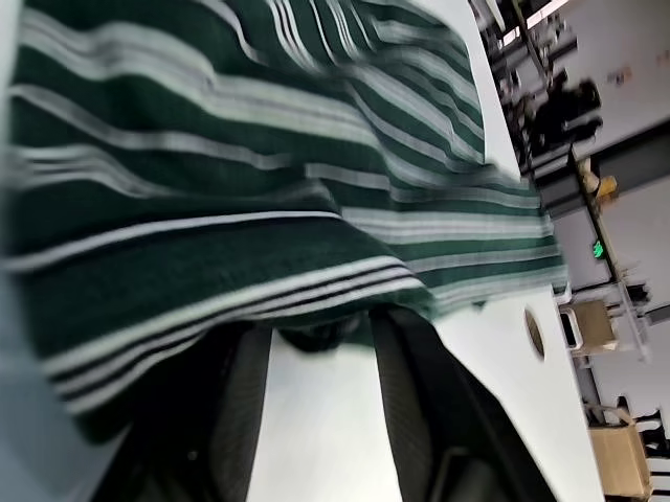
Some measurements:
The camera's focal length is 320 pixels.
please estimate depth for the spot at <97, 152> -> 0.090 metres.
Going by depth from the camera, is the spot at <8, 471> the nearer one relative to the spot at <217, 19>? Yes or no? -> Yes.
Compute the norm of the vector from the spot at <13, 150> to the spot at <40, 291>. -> 0.040 metres.
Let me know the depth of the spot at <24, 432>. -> 0.071 metres.
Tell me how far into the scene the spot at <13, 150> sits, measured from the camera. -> 0.083 metres.
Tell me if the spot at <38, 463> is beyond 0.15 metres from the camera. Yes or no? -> No.
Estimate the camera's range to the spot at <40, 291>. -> 0.076 metres.
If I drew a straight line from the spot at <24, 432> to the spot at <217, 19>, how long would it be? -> 0.146 metres.
